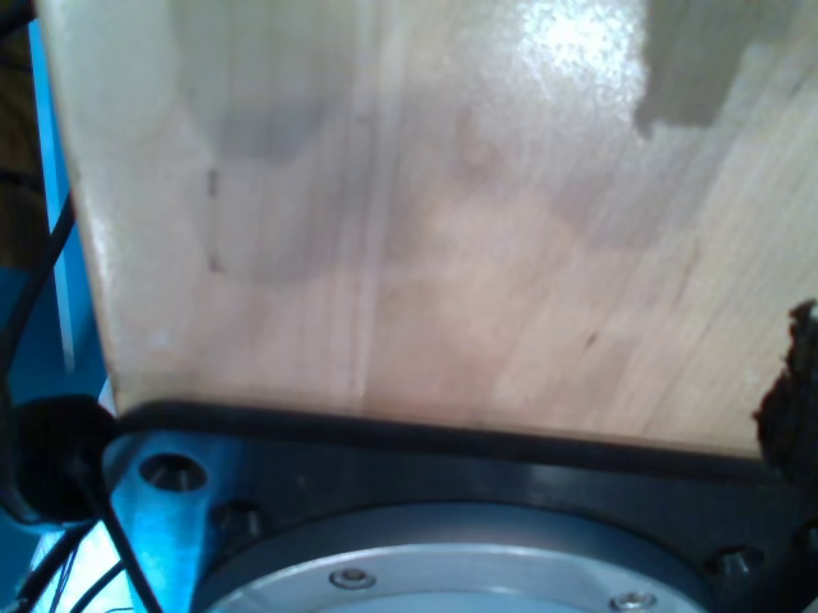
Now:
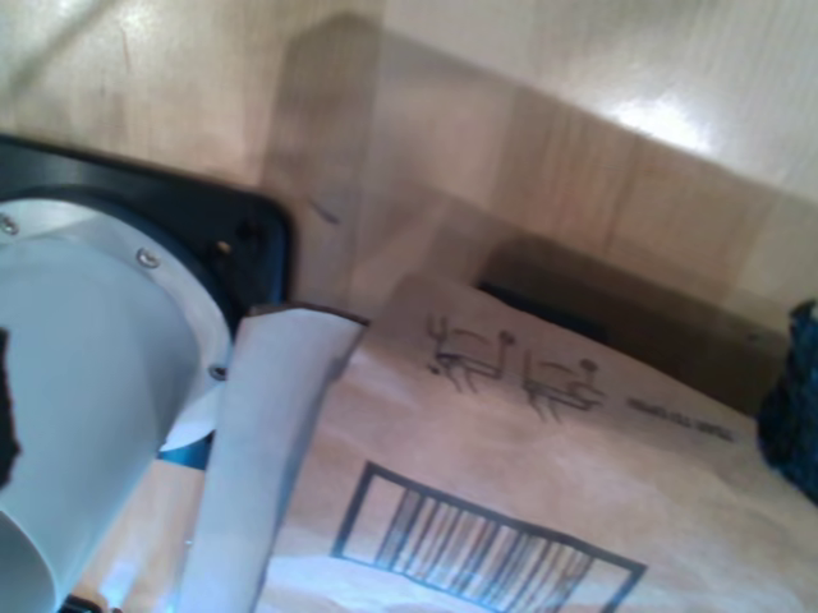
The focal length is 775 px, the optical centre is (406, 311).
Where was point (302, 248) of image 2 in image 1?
out of view
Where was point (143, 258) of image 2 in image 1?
[631, 610]
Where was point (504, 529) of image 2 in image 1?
out of view
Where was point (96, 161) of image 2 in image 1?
[540, 455]
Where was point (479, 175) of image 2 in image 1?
out of view
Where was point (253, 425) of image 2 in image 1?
out of view
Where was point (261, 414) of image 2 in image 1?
out of view
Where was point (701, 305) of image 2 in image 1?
out of view
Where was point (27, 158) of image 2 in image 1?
[398, 467]
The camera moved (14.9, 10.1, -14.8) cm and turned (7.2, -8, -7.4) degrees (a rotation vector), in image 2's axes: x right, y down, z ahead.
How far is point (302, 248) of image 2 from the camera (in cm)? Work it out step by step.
In image 1: out of view, so can't triangulate
Depth ≈ 28.8 cm
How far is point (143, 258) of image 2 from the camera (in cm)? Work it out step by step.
In image 1: (631, 610)
Lens distortion: small
Without the rotation = (631, 610) rotated by (-7.2, 8, 7.4) degrees = (720, 785)
Parallax in x = 720 - 143 = 577 px
Pixels from centre = 720 - 406 = 314 px
Depth = (focal length · move right - pixels from centre · move ahead) / parallax = (775 · 14.9 - 314 · (-14.8)) / 577 = (11547.5 - (-4647.2)) / 577 = 16194.7 / 577 = 28.1 cm
